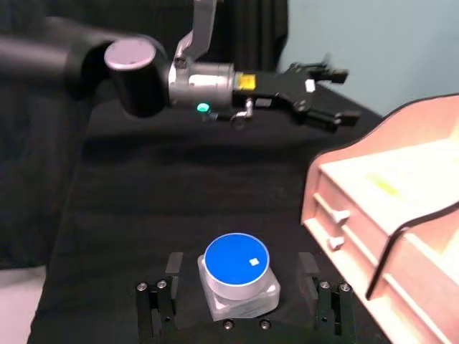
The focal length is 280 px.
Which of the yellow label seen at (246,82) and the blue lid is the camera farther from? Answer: The yellow label.
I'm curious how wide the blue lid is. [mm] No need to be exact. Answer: Approx. 53mm.
